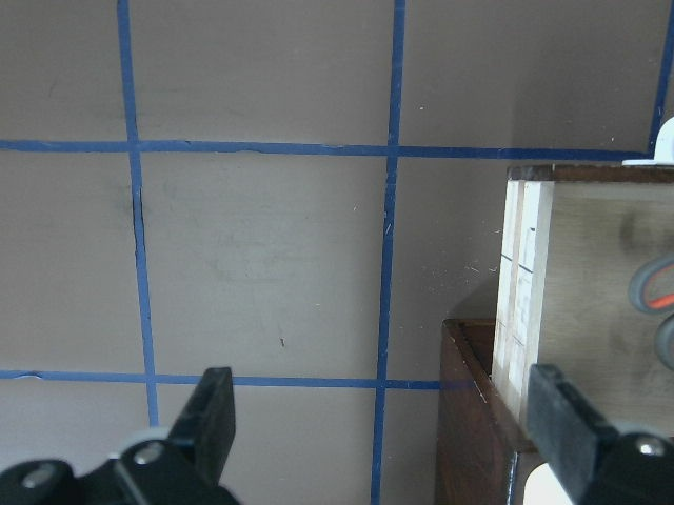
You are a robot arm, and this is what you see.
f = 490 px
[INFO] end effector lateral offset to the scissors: Right 20.1 cm
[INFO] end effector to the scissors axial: 19.1 cm
